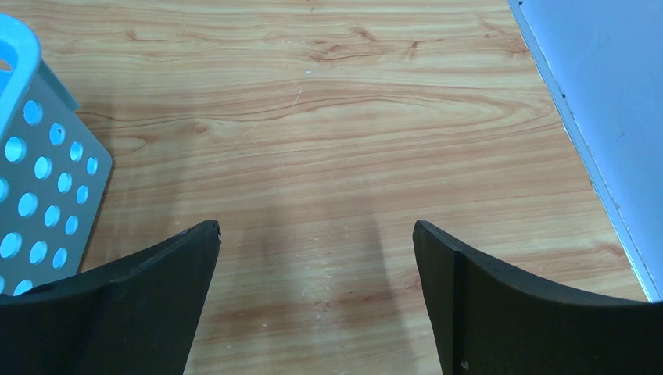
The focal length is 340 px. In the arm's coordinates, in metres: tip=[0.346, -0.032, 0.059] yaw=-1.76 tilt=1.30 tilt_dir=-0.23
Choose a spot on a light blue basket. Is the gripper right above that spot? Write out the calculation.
Light blue basket: pixel (56, 162)
Going straight down, the gripper lands at: (305, 251)
Gap right in the picture ≈ -0.106 m
Gap up in the picture ≈ 0.019 m
Picture right, in the arm's axes = (cos(yaw), sin(yaw)) = (cos(-1.76), sin(-1.76)) = (-0.188, -0.982)
Picture up, in the arm's axes = (-sin(yaw), cos(yaw)) = (0.982, -0.188)
Move = gap right · picture right + gap up · picture up = -0.106 · (-0.188, -0.982) + 0.019 · (0.982, -0.188) = (0.039, 0.101) m
New position = tip + move = (0.346, -0.032) + (0.039, 0.101) = (0.385, 0.069) m
Length of the move = √(0.039² + 0.101²) = 0.108 m
Lined up (within 0.02 m)? 0.108 ≥ 0.02, so no
